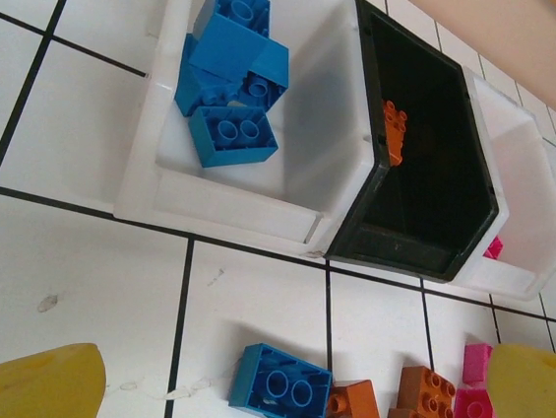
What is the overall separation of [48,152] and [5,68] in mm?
51

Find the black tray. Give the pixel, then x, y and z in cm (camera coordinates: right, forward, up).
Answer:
(437, 199), at (12.9, 31.1, 0.8)

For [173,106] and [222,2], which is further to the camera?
[173,106]

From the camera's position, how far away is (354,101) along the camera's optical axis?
9.14 inches

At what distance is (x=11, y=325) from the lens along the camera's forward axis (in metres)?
0.168

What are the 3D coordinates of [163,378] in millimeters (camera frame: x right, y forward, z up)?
(-57, 191, -84)

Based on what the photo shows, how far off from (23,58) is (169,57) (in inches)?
4.13

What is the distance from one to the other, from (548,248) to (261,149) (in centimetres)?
27.8

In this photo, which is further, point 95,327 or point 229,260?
point 229,260

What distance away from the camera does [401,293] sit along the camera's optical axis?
0.994 ft

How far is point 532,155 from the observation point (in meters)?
0.371

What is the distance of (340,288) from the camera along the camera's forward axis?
272 millimetres

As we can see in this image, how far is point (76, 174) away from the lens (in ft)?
0.678

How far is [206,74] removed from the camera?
0.233 m

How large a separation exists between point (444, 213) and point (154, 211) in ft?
0.726

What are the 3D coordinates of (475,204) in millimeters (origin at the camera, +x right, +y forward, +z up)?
(145, 280, 3)

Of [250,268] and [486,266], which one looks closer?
[250,268]

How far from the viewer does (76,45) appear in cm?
23.5
